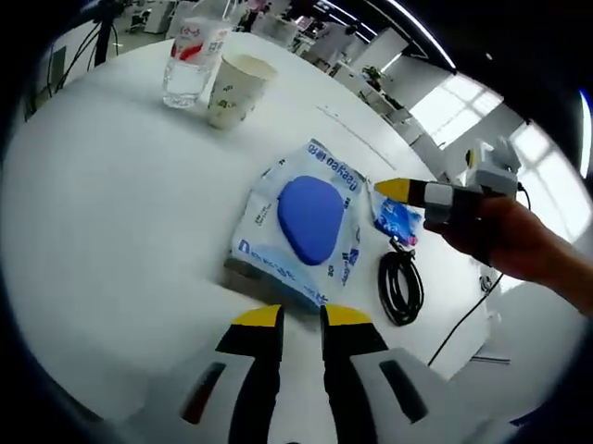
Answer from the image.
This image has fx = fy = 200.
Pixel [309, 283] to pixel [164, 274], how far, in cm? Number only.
11.8
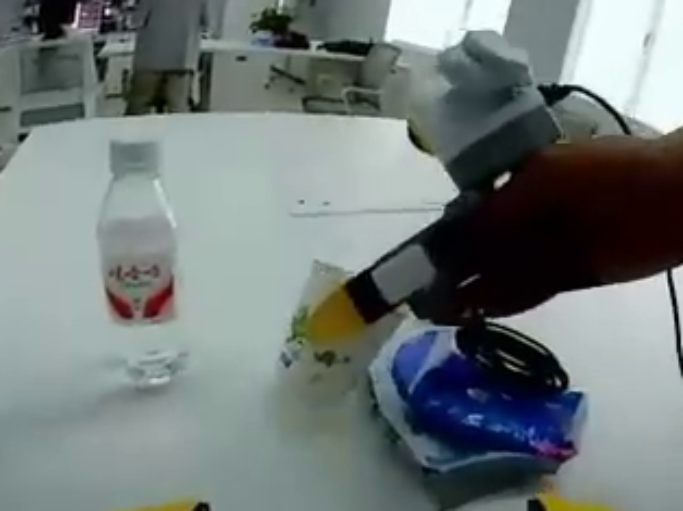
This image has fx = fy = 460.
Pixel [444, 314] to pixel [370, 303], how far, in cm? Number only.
4.5
